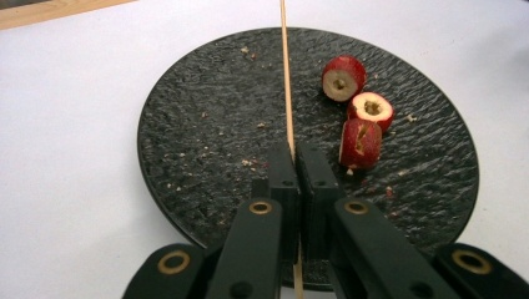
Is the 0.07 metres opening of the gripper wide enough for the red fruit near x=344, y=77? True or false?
true
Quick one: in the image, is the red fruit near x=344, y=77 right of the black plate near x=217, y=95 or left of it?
right
